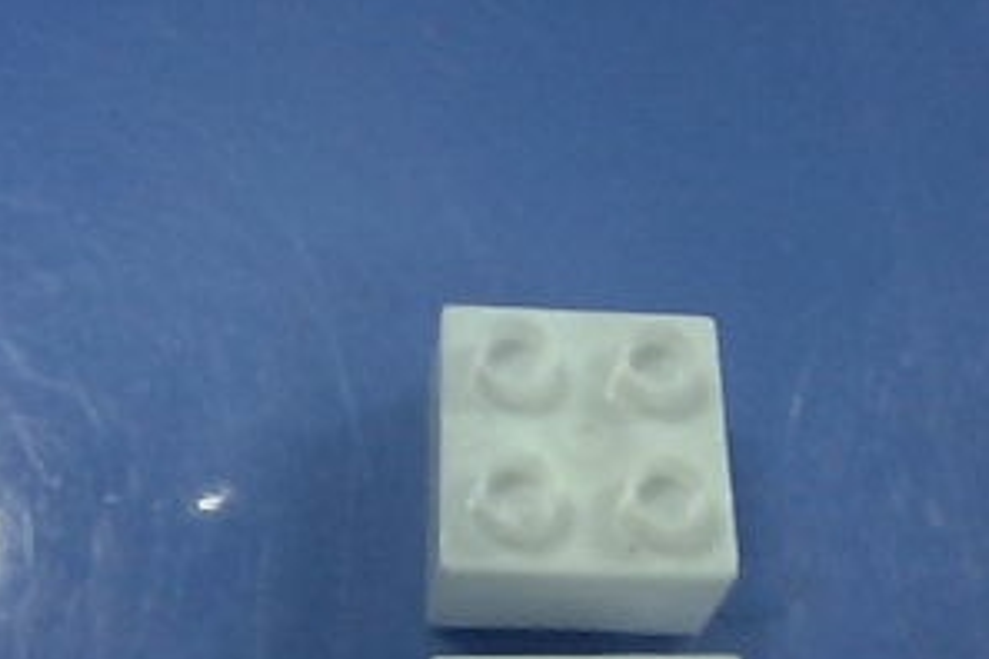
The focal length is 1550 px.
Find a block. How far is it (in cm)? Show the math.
Location: (584, 510)
Edges: (581, 628), (591, 315)
Span in the image = √((591 − 581)² + (628 − 315)²) = 313 px
Actual span ≈ 3.5 cm
Depth = focal length × actual span / span in the image = 1550 × 3.5 / 313 = 17.3 cm
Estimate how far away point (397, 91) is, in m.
0.216
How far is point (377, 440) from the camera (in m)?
0.189
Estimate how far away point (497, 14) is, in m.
0.225
